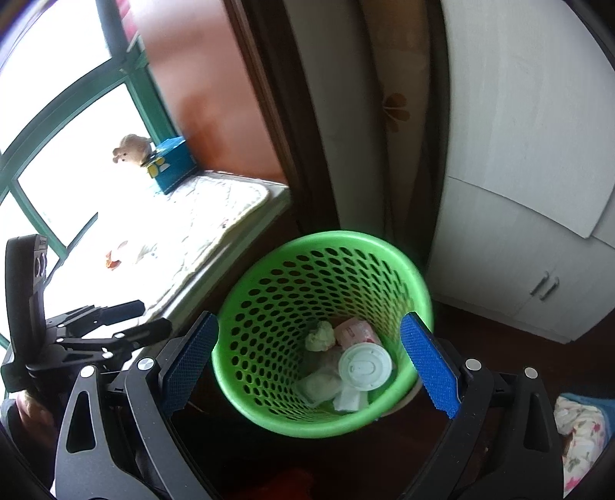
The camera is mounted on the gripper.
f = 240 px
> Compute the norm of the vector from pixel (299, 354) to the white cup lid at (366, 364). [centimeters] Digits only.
13
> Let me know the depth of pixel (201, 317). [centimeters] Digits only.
10
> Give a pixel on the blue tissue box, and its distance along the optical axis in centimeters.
(170, 169), 47 cm
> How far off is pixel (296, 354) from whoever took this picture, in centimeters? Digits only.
43
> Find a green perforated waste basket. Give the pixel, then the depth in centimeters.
(268, 307), 38 cm
